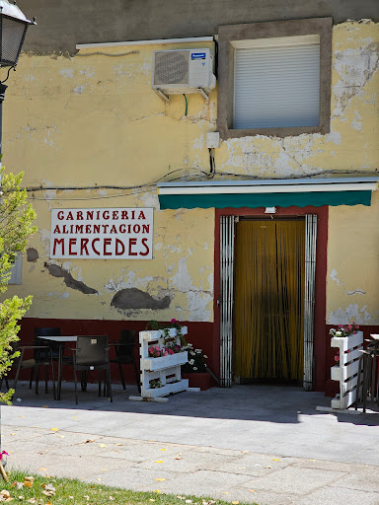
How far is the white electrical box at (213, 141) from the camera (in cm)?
1161.7
